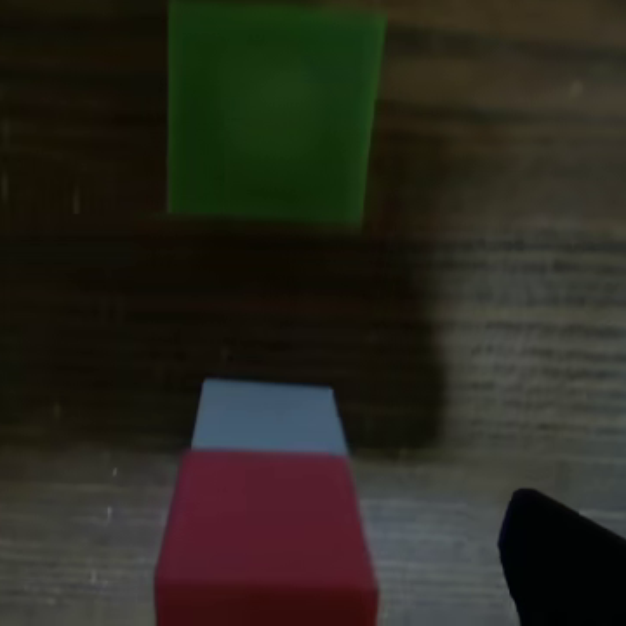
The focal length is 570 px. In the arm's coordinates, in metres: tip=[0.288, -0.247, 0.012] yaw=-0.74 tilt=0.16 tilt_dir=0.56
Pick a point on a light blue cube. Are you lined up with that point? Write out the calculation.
Light blue cube: pixel (272, 418)
Where the gripper would land: (236, 451)
Error right in the picture ≈ 0.006 m
Error up in the picture ≈ 0.015 m
Picture right, in the arm's axes = (cos(yaw), sin(yaw)) = (cos(-0.74), sin(-0.74)) = (0.738, -0.674)
Picture up, in the arm's axes = (-sin(yaw), cos(yaw)) = (0.674, 0.738)
Move = error right × picture right + error up × picture up = 0.006 × (0.738, -0.674) + 0.015 × (0.674, 0.738) = (0.015, 0.007) m
Target = tip + move = (0.288, -0.247) + (0.015, 0.007) = (0.303, -0.240) m
Distance to move = √(0.015² + 0.007²) = 0.017 m
Lined up (within 0.02 m)? 0.017 < 0.02, so yes
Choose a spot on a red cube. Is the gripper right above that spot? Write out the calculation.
Red cube: pixel (266, 539)
Where the gripper would land: (236, 451)
Error right in the picture ≈ 0.005 m
Error up in the picture ≈ 0.015 m (as if seen from straight overhead; perspective puts the point's pixel below the landing spot)
Picture right, in the arm's axes = (cos(yaw), sin(yaw)) = (cos(-0.74), sin(-0.74)) = (0.738, -0.674)
Picture up, in the arm's axes = (-sin(yaw), cos(yaw)) = (0.674, 0.738)
Move = error right × picture right + error up × picture up = 0.005 × (0.738, -0.674) + 0.015 × (0.674, 0.738) = (0.014, 0.008) m
Target = tip + move = (0.288, -0.247) + (0.014, 0.008) = (0.302, -0.239) m
Distance to move = √(0.014² + 0.008²) = 0.016 m
Lined up (within 0.02 m)? 0.016 < 0.02, so yes
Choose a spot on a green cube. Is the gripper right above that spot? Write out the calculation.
Green cube: pixel (273, 110)
Where the gripper would land: (236, 451)
Error right in the picture ≈ 0.006 m
Error up in the picture ≈ 0.066 m
Picture right, in the arm's axes = (cos(yaw), sin(yaw)) = (cos(-0.74), sin(-0.74)) = (0.738, -0.674)
Picture up, in the arm's axes = (-sin(yaw), cos(yaw)) = (0.674, 0.738)
Move = error right × picture right + error up × picture up = 0.006 × (0.738, -0.674) + 0.066 × (0.674, 0.738) = (0.049, 0.045) m
Target = tip + move = (0.288, -0.247) + (0.049, 0.045) = (0.337, -0.202) m
Distance to move = √(0.049² + 0.045²) = 0.067 m
Lined up (within 0.02 m)? 0.067 ≥ 0.02, so no
